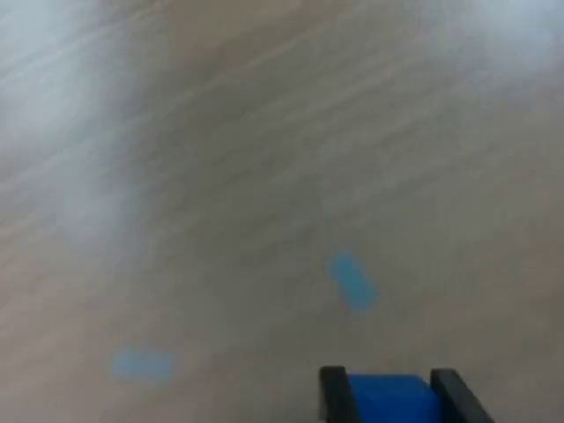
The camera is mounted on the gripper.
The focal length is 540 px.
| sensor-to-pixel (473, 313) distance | 8.5 in. |
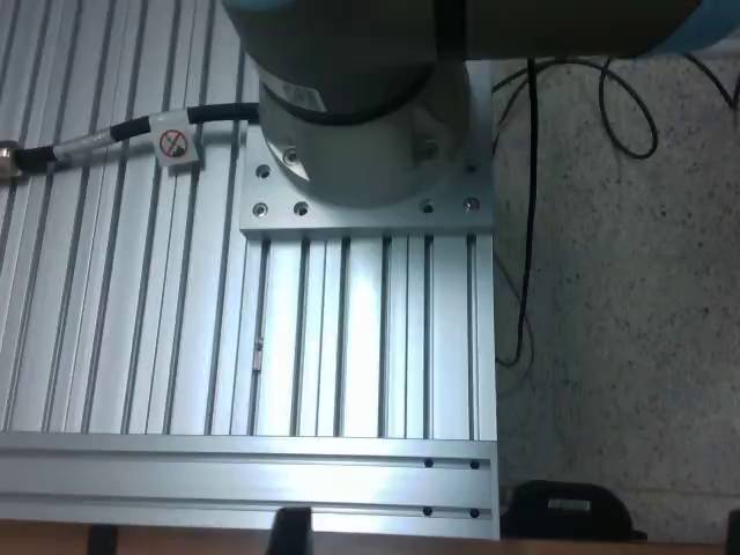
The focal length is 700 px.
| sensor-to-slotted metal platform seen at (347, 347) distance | 19.3 in. |
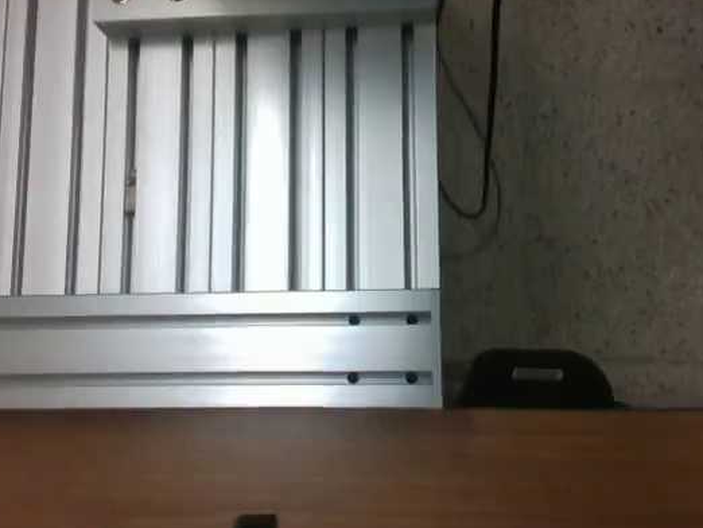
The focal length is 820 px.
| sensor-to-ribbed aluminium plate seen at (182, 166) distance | 17.3 in. |
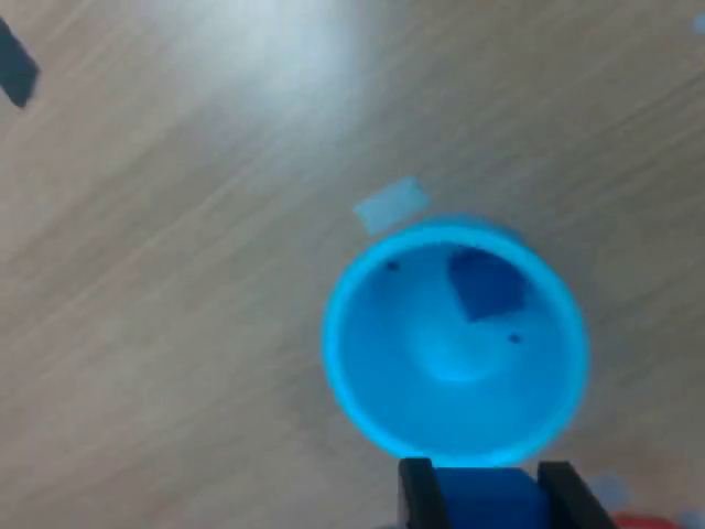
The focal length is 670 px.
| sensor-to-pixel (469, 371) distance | 12.8 in. |
